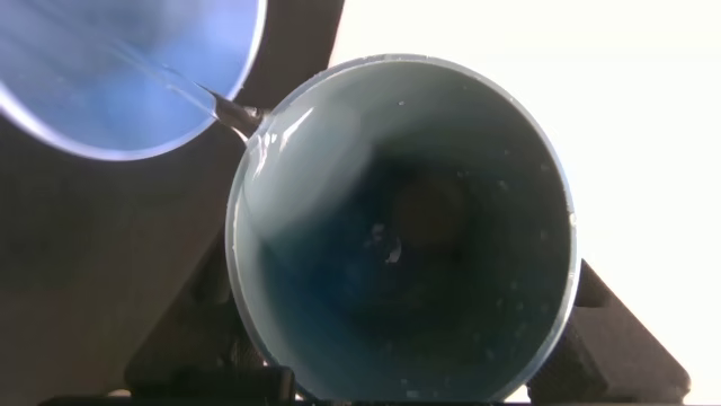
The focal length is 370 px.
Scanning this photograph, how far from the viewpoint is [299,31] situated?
30.9 centimetres

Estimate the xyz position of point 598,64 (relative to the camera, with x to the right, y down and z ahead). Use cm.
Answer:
(23.3, -13.7, 35.0)

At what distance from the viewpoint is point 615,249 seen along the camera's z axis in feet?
1.188

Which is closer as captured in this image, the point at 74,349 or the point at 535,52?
the point at 74,349

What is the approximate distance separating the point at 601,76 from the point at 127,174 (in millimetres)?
413

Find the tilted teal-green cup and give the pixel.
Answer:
(407, 226)

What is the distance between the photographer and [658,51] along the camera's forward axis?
345mm

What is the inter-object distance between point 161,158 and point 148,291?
4.93 inches

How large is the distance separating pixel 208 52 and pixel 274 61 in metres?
0.188

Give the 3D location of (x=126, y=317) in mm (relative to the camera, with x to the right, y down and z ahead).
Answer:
(-189, 90, 296)

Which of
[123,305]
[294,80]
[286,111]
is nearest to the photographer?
[286,111]

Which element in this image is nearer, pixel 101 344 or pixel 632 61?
pixel 101 344

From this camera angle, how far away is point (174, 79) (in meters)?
0.127

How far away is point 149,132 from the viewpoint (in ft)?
0.366

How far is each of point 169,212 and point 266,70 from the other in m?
0.135

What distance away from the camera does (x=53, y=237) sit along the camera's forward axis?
20.5 cm

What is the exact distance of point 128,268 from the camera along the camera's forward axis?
27.1cm

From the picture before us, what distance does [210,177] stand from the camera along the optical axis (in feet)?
0.988
